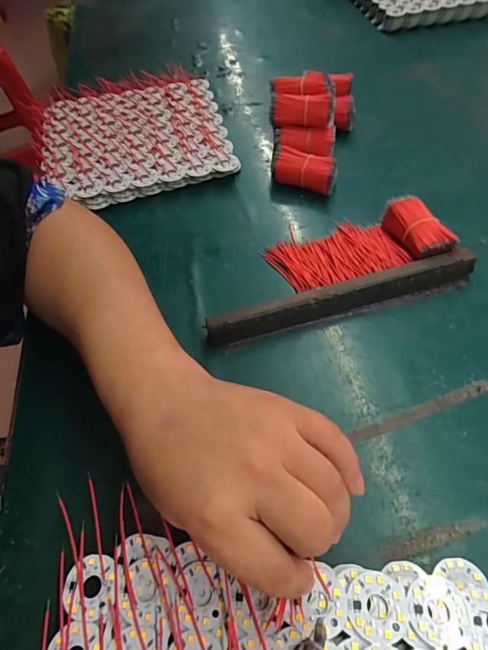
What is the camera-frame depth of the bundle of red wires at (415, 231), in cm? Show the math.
Edge pixels: (392, 200), (444, 252)
Actual size across the view ≈ 6.8 cm
Size in pixels = √((444 − 392)² + (252 − 200)²) = 74 px
Focal length ≈ 400 px
Distance from the camera = focal length × actual size ÷ size in pixels = 400 × 6.8 ÷ 74 = 36.8 cm
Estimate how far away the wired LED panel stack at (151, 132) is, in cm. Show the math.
Edge pixels: (39, 165), (223, 117)
Actual size across the view ≈ 23.8 cm
Size in pixels = √((223 − 39)² + (165 − 117)²) = 190 px
Distance from the camera = focal length × actual size ÷ size in pixels = 400 × 23.8 ÷ 190 = 50.1 cm
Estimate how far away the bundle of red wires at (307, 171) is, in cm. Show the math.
Edge pixels: (272, 162), (335, 178)
Actual size across the view ≈ 7.1 cm
Size in pixels = √((335 − 272)² + (178 − 162)²) = 65 px
Distance from the camera = focal length × actual size ÷ size in pixels = 400 × 7.1 ÷ 65 = 43.7 cm
